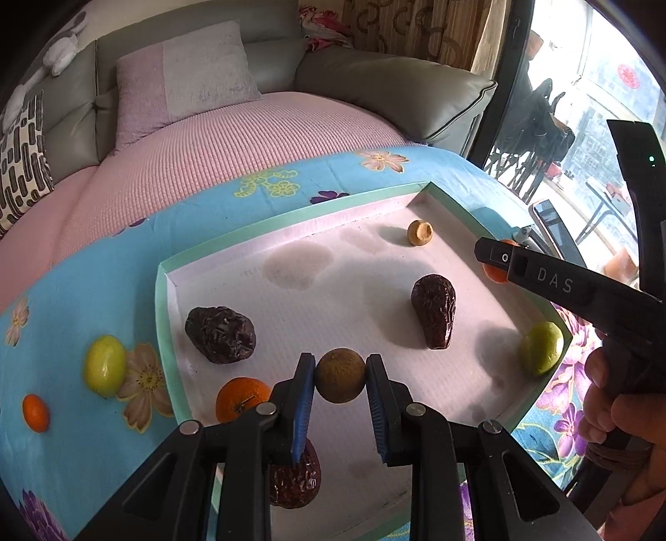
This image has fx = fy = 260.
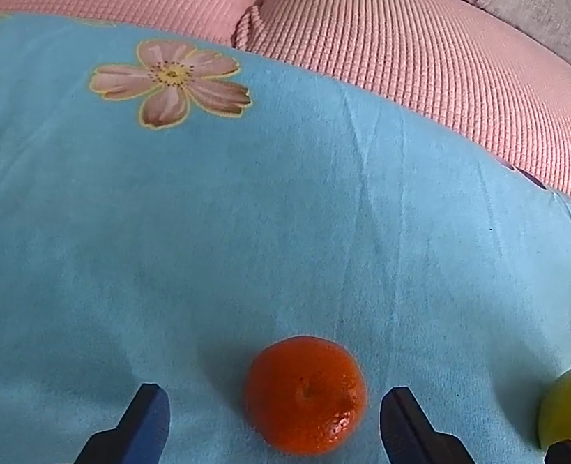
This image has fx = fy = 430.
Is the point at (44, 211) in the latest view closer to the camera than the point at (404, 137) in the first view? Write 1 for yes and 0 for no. 1
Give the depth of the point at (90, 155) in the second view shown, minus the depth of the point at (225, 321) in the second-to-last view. 3.4 cm.
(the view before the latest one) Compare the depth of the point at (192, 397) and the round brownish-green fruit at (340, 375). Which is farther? The point at (192, 397).
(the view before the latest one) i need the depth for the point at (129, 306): ~17.9 cm.
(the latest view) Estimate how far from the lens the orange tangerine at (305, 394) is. ~12.0 cm.
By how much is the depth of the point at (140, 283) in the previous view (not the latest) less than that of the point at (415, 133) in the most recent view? 6.7 cm.
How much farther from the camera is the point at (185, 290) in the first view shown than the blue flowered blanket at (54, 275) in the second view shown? 5.0 cm.
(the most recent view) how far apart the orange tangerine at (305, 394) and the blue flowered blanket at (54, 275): ~9.9 cm.
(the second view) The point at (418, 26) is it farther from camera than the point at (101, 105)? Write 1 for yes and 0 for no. 1
